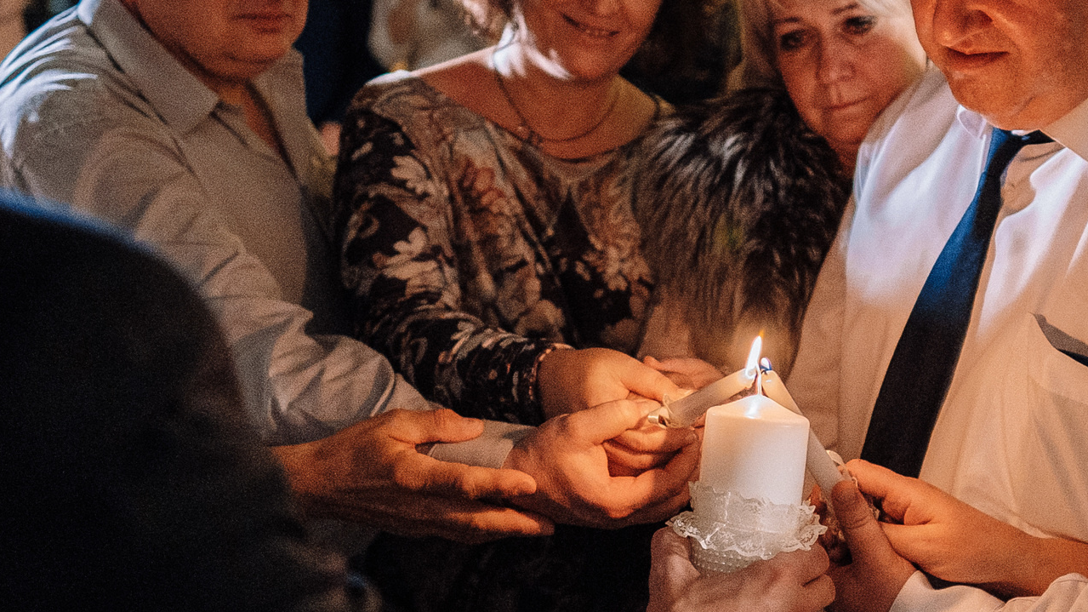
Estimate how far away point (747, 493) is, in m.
0.875
